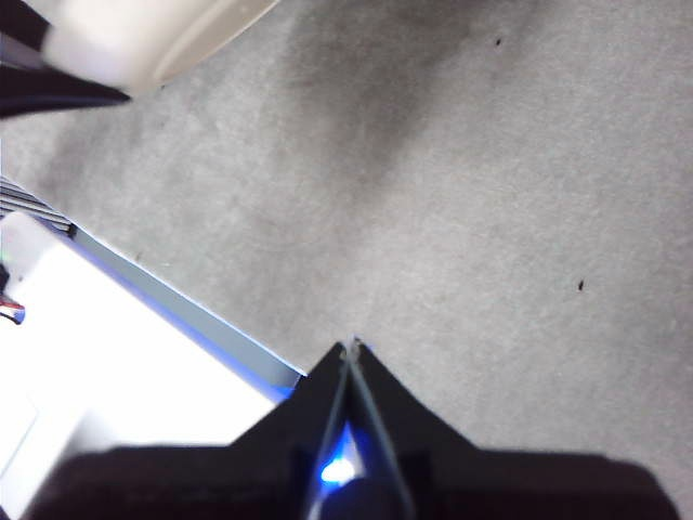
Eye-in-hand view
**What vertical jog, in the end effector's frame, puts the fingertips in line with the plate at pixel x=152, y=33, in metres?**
up: 0.085 m

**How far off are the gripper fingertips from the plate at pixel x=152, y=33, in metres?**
about 0.152 m

